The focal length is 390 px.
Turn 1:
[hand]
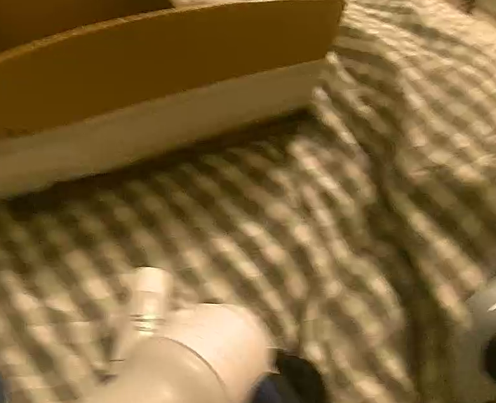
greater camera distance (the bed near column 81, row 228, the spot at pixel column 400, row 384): bed near column 81, row 228
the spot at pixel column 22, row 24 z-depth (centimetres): 27
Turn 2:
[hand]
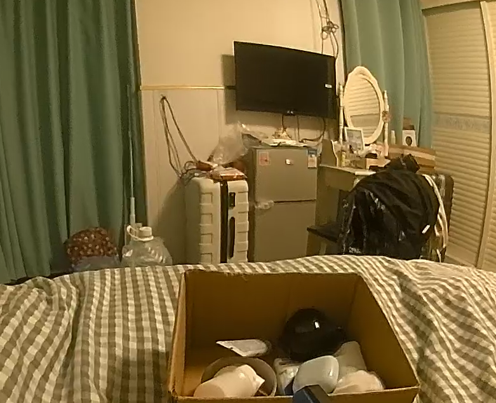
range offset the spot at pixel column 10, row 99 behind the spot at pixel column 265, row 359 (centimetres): 148
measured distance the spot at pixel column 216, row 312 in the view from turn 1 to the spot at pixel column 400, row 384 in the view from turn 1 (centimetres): 10
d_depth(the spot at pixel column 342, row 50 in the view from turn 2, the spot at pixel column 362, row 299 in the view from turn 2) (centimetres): 220
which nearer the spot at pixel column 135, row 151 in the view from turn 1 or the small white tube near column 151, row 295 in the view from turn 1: small white tube near column 151, row 295 in the view from turn 1
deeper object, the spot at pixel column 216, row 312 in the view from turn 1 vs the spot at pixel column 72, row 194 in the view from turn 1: spot at pixel column 72, row 194 in the view from turn 1
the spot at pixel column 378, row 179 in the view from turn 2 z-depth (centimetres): 162
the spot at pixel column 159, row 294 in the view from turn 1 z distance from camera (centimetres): 17
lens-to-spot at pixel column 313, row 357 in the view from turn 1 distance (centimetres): 17
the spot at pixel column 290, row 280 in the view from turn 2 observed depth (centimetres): 45
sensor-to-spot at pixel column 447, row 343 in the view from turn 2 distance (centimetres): 44
